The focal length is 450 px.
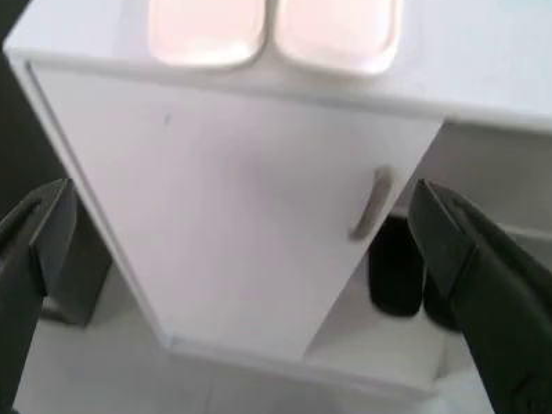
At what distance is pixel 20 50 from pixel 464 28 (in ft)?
1.112

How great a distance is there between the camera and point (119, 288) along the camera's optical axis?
3.539 ft

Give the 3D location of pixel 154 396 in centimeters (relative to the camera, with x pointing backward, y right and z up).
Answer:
(-98.3, -27.4, -42.8)

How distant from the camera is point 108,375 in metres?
0.995

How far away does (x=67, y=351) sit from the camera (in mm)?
1012

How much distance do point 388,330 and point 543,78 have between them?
0.672 m

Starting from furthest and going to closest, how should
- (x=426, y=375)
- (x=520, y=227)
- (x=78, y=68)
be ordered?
(x=426, y=375) > (x=520, y=227) > (x=78, y=68)

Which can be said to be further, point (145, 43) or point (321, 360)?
point (321, 360)

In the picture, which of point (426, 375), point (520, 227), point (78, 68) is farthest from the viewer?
point (426, 375)

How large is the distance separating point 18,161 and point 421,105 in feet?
2.047

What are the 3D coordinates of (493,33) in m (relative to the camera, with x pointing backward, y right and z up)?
(-0.365, 0.161, 0.130)

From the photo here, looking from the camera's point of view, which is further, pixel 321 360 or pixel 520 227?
pixel 321 360

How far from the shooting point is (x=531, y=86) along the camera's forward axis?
0.334m

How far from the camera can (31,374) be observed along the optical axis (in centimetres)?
96.4

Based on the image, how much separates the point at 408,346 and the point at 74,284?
69.9cm

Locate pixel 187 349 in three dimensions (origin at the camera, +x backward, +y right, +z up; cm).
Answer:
(-102.0, -20.5, -32.9)

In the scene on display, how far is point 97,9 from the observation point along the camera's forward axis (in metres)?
0.357

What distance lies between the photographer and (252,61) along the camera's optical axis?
31.9 cm

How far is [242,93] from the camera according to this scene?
12.00 inches

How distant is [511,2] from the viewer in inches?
15.37

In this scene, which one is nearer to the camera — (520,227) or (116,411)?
(520,227)

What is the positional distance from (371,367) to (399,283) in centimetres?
26.0

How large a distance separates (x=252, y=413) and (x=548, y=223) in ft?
2.351
